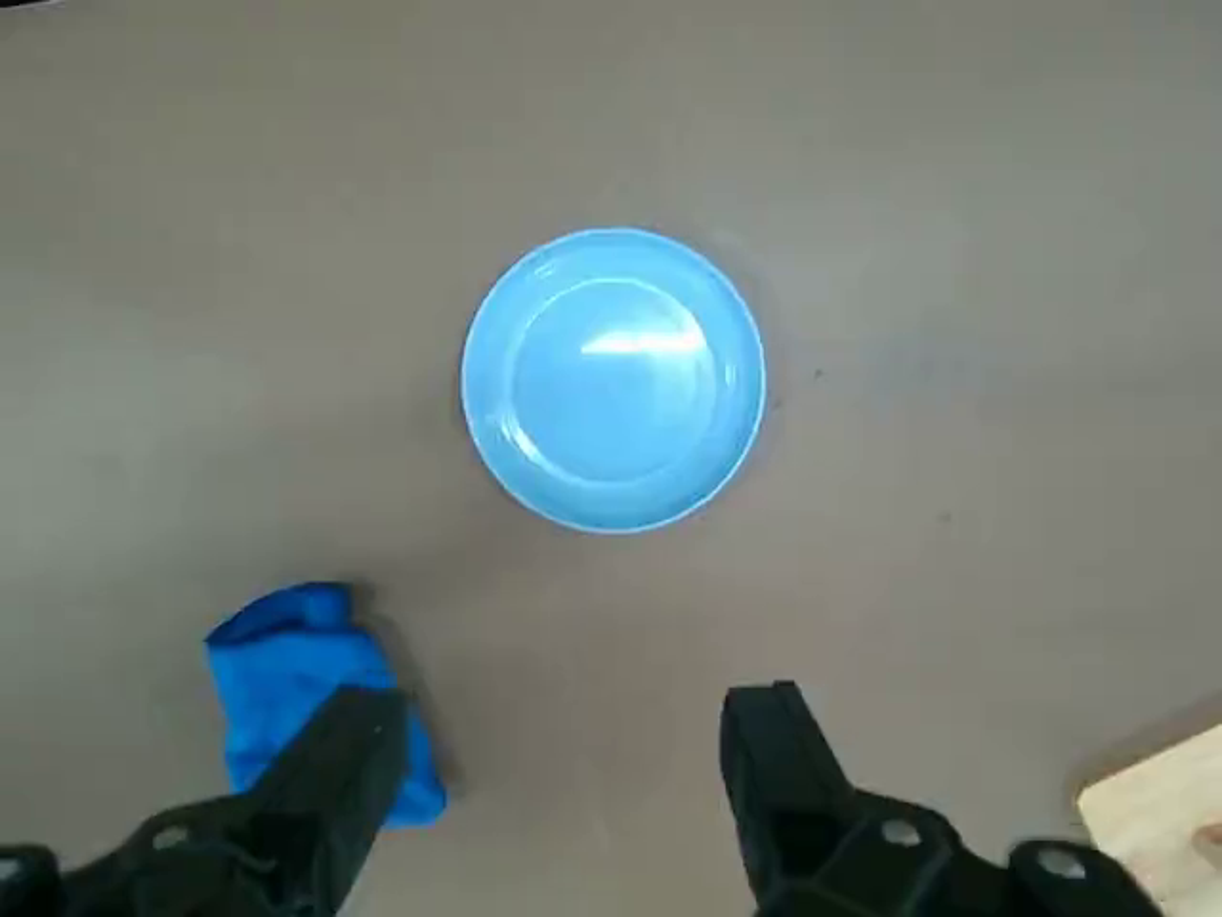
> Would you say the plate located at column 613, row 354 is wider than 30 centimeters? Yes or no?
no
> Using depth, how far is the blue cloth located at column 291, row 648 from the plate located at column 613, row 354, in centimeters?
29.2 centimeters or so.
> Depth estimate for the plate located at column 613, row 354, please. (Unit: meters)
Close to 0.495 meters.
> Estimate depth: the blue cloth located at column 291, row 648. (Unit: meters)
Roughly 0.491 meters from the viewpoint.
